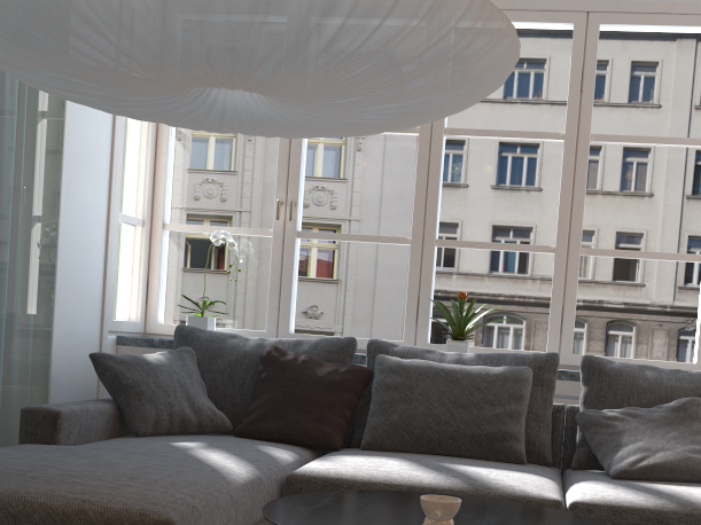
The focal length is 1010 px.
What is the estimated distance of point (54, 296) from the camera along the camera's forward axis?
4.25 meters

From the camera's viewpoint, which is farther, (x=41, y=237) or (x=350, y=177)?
(x=350, y=177)

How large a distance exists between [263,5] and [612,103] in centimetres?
5881

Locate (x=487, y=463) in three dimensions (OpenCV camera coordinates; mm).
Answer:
(519, 762, 3782)

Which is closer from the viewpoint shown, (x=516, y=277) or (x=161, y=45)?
(x=161, y=45)

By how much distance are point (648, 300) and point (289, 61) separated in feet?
186

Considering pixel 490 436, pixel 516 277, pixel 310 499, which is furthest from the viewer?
pixel 516 277

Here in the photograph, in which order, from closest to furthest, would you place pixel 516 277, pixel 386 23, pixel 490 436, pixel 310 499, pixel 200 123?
1. pixel 386 23
2. pixel 310 499
3. pixel 200 123
4. pixel 490 436
5. pixel 516 277

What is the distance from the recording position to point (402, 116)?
2707mm

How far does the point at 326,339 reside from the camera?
441cm

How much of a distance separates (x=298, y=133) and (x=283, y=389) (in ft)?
4.87

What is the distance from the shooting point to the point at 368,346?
4.37 m

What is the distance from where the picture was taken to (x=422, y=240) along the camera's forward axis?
4.94 meters

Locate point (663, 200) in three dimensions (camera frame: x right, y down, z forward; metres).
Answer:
(17.37, -3.44, 56.61)

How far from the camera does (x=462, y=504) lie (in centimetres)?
254

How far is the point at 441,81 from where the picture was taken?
2.48 metres

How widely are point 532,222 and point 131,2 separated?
5863cm

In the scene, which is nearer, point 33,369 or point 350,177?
point 33,369

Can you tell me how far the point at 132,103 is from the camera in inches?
108

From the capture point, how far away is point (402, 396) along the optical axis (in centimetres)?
405

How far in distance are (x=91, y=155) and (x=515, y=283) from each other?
56.2m

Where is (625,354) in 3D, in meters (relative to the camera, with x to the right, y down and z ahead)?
(15.49, 5.16, 56.40)

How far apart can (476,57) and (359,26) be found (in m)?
0.36
